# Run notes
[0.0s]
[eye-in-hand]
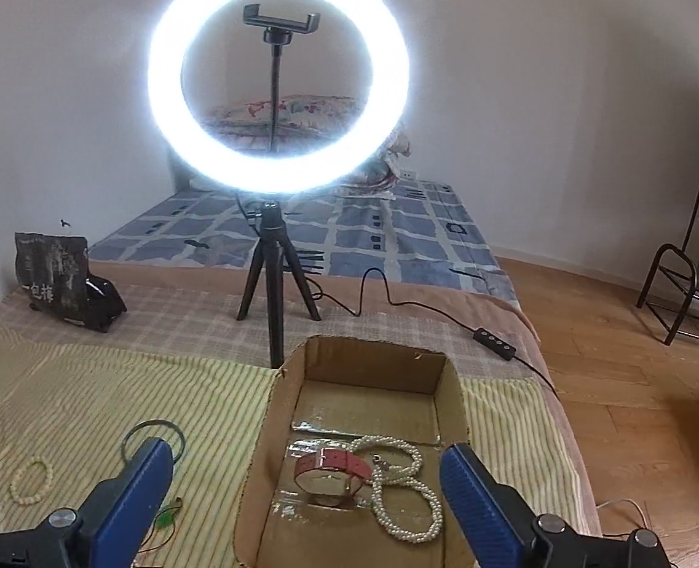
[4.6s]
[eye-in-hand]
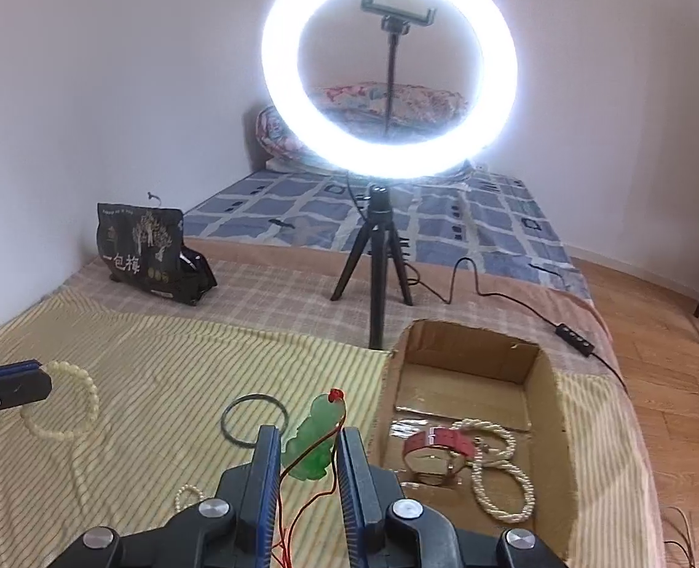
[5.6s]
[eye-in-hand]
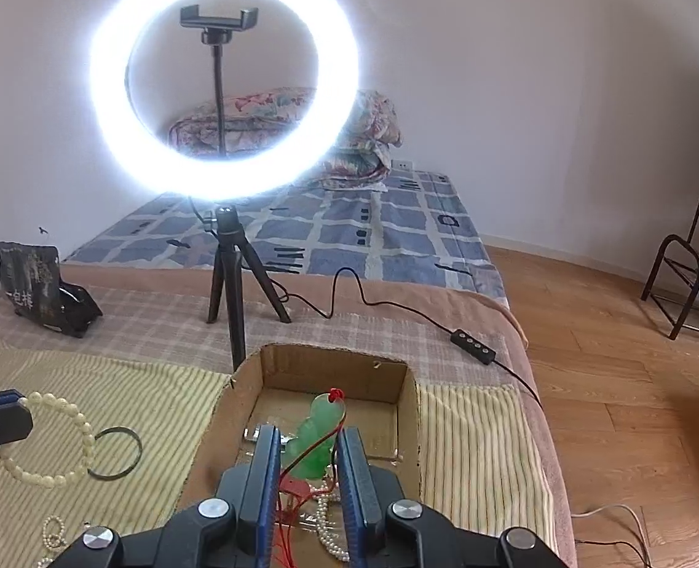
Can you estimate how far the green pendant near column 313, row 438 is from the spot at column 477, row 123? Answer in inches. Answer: 65.0 in
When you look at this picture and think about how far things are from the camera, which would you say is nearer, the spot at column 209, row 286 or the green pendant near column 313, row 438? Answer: The green pendant near column 313, row 438
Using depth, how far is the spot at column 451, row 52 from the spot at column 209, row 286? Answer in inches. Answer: 54.7 in
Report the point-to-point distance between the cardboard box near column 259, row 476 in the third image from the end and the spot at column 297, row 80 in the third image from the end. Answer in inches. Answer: 62.1 in
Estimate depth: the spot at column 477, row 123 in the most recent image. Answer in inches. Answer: 57.9 in
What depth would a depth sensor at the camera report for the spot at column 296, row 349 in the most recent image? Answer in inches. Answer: 15.4 in
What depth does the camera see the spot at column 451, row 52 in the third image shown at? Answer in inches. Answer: 52.2 in
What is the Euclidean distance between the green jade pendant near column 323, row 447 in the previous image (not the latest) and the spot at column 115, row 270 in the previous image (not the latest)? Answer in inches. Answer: 24.3 in
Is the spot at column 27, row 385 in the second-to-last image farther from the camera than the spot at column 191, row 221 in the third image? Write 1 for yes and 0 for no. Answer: 0
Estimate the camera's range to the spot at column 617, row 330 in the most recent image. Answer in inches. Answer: 47.6 in
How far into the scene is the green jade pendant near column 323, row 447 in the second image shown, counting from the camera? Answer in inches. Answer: 4.6 in
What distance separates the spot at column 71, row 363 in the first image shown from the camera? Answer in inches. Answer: 15.8 in
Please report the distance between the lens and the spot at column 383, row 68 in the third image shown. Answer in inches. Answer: 55.1 in
